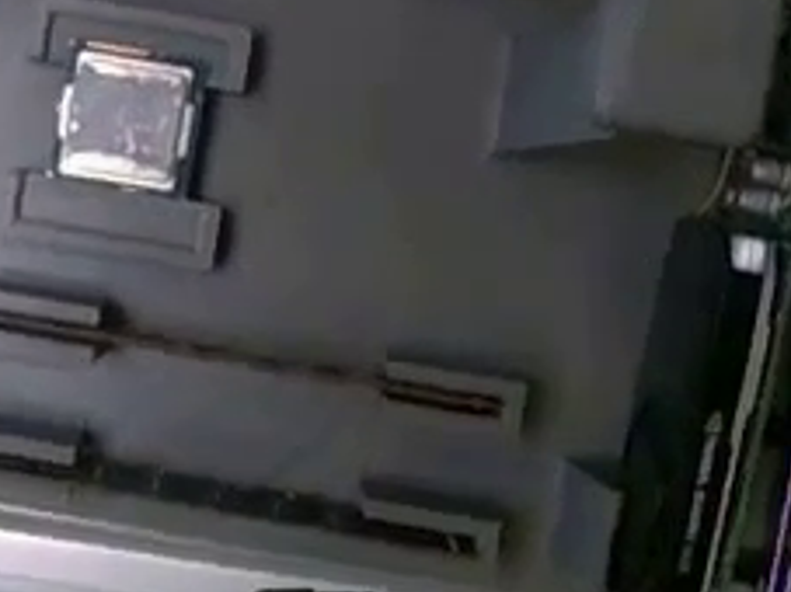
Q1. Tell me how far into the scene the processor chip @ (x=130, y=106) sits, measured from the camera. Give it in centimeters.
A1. The processor chip @ (x=130, y=106) sits about 35.4cm away.

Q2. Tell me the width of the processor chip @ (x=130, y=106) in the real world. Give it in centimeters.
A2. Somewhere near 3.4cm.

